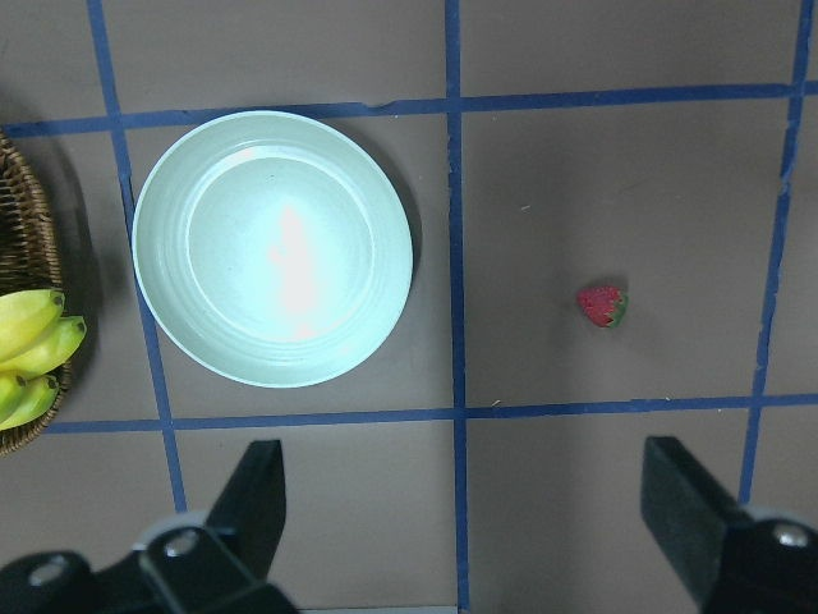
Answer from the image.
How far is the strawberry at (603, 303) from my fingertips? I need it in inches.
11.9
